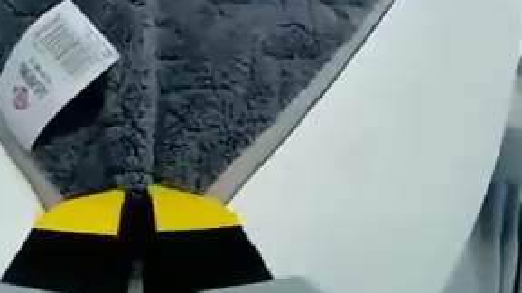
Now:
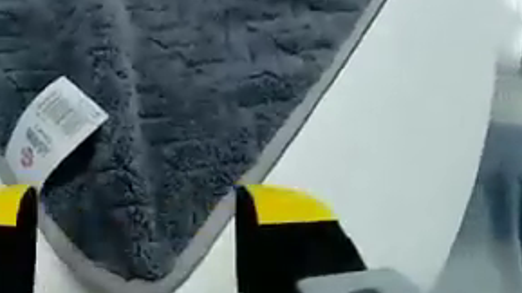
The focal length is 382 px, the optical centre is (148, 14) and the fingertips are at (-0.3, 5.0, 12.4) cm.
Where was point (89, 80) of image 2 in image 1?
[99, 9]
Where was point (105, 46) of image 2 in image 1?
out of view
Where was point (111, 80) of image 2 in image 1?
[123, 11]
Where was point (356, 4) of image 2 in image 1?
out of view
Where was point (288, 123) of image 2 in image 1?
[313, 84]
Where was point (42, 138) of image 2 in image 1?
[39, 76]
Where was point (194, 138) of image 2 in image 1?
[207, 87]
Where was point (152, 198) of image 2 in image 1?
[153, 162]
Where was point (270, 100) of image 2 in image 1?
[297, 55]
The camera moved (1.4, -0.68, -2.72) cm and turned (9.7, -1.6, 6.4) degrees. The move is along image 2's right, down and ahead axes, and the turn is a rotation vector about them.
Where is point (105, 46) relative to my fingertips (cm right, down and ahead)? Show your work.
Same point in image 1: out of view, so can't triangulate
Depth by eye ≈ 21.5 cm
Right of the camera = (x − centre x) × depth / focal length = (105 − 148) × 21.5 / 382 = -2.4 cm
Down from the camera = (y − centre y) × depth / focal length = (46 − 14) × 21.5 / 382 = 1.8 cm
Offset = (right, down, depth) − fingertips = (-2.4, 1.8, 21.5) − (-0.3, 5.0, 12.4) = (-2.1, -3.2, 9.1) cm
Between the fingers? no
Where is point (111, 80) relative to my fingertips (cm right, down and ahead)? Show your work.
Same point in image 1: (123, 11)
Lens distortion: small
Corrected for the turn = (123, 11) rotated by (-9.7, 1.6, -6.4) degrees = (137, 78)
Disparity in x = 137 − 111 = 26 px
Pixels from centre = 137 − 148 = -11 px
Depth = (focal length × move right − pixels from centre × move ahead) / disparity = (382 × 1.4 − (-11) × (-2.72)) / 26 = (534.8 − 29.92) / 26 = 504.88 / 26 = 19.4 cm
Right of the camera = (x − centre x) × depth / focal length = (111 − 148) × 19.4 / 382 = -1.9 cm
Down from the camera = (y − centre y) × depth / focal length = (80 − 14) × 19.4 / 382 = 3.4 cm
Offset = (right, down, depth) − fingertips = (-1.9, 3.4, 19.4) − (-0.3, 5.0, 12.4) = (-1.6, -1.6, 7.0) cm
Between the fingers? no
